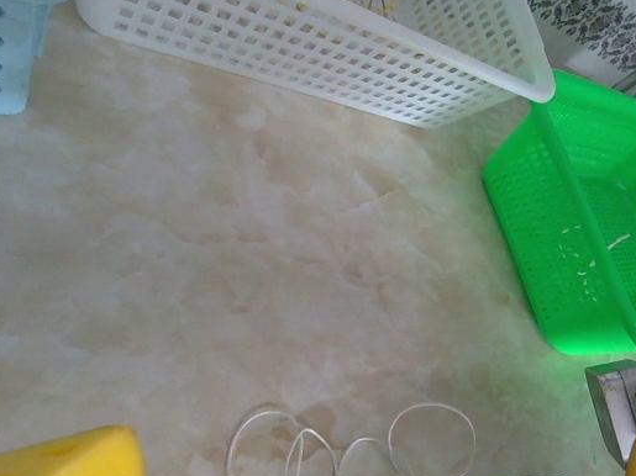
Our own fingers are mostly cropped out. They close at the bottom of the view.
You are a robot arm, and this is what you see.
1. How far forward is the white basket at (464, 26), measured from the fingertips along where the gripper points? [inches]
16.1 inches.
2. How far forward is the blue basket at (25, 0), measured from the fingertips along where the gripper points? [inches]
5.1 inches.
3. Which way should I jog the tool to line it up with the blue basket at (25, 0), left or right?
Left.
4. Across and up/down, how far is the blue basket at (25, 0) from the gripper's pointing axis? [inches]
5.1 inches left; 3.4 inches up.
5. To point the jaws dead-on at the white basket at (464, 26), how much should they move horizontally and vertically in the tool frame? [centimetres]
7.0 centimetres right; 8.4 centimetres up.
